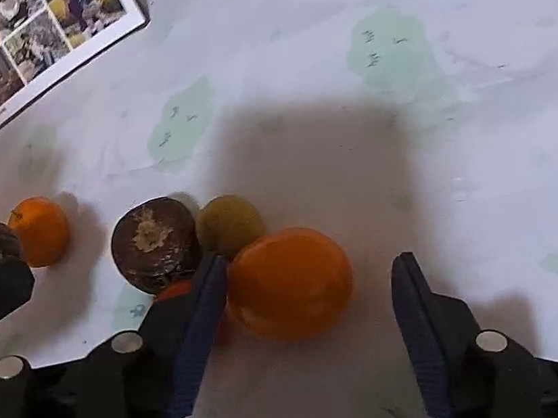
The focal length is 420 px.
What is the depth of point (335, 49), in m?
0.227
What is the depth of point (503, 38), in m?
0.187
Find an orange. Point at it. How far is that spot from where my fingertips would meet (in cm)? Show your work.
Where the fingertips would meet: pixel (308, 274), depth ≈ 12.9 cm
Orange: pixel (293, 282), depth ≈ 11.2 cm
Forward = object depth - fingertip depth = 11.2 - 12.9 = -1.7 cm
Right of the fingertips ≈ -0.4 cm
Down from the fingertips ≈ -0.3 cm
Total distance = sqrt(forward^2 + right^2 + down^2) = sqrt((-1.7)^2 + (-0.4)^2 + (-0.3)^2) = 1.8 cm
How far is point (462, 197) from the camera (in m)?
0.143
